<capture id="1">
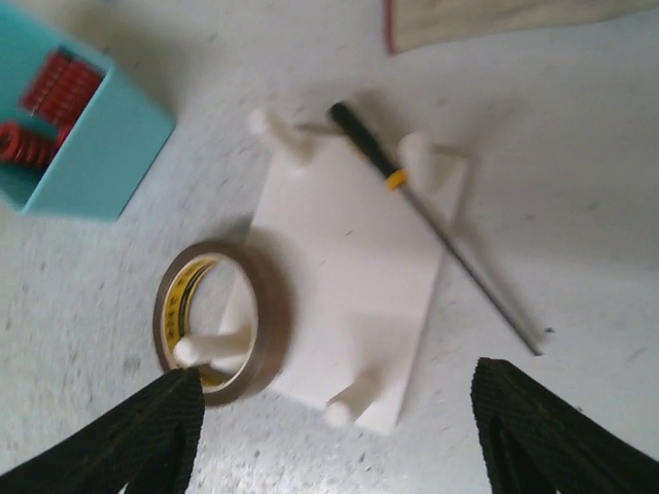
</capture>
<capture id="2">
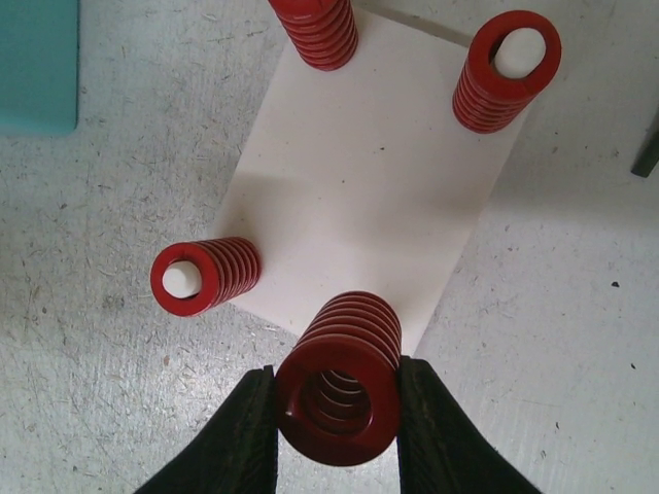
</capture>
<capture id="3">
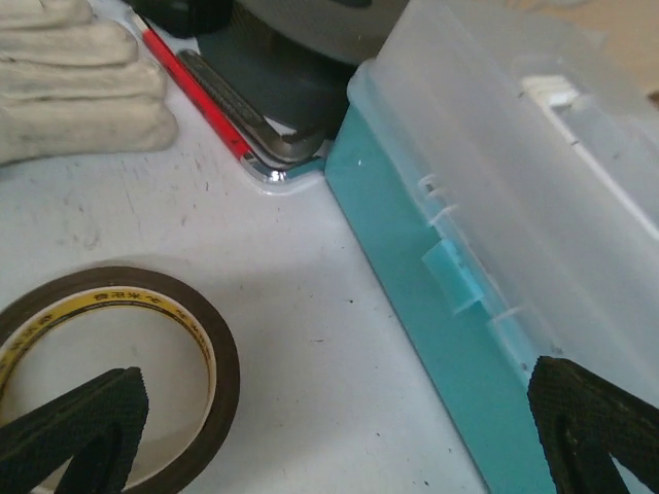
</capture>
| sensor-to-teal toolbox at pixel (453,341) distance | 200 mm |
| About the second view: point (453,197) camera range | 189 mm |
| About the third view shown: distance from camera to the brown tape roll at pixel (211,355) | 174 mm |
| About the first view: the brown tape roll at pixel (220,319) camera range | 269 mm |
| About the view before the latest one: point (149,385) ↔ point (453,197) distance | 201 mm |
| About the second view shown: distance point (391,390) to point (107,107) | 228 mm |
